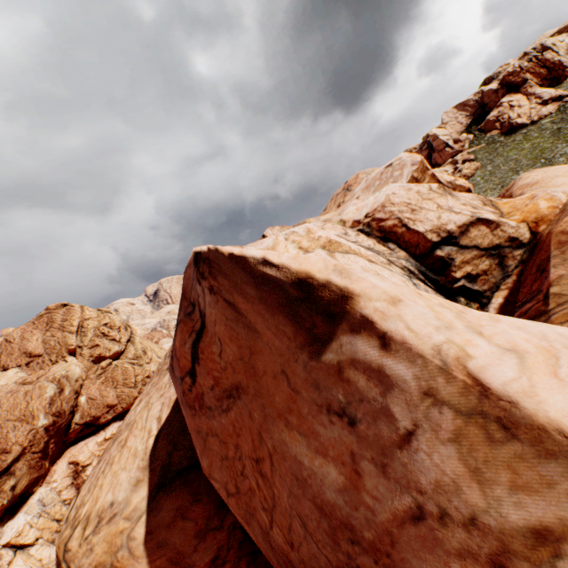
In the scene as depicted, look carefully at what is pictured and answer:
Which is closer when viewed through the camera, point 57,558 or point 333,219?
point 57,558

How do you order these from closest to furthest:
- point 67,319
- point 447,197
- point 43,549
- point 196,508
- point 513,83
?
1. point 196,508
2. point 447,197
3. point 43,549
4. point 67,319
5. point 513,83

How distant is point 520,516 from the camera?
2.84m

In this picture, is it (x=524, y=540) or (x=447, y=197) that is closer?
(x=524, y=540)

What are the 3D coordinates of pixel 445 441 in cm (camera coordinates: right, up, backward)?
(181, -176, -317)

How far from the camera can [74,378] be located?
167ft

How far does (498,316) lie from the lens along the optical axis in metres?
4.51

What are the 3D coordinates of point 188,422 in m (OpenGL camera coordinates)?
(-2.79, -4.07, -8.31)

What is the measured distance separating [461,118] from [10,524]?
121 m

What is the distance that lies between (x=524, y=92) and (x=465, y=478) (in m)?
93.5

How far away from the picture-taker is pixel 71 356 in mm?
52938

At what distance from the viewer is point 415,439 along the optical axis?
3.34 metres

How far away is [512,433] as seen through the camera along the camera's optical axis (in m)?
2.86

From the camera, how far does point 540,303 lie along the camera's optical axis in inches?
436

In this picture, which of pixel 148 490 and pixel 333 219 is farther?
pixel 333 219

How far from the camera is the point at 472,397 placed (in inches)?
119

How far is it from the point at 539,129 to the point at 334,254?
250 ft

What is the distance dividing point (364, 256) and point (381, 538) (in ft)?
33.9

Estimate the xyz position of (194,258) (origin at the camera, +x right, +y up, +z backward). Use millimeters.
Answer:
(-2092, 593, -6660)

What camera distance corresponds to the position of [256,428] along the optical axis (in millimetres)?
5285

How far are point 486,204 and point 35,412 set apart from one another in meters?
59.4

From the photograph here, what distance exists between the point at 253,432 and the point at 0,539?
58.4 metres

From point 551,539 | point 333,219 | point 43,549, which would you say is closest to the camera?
point 551,539
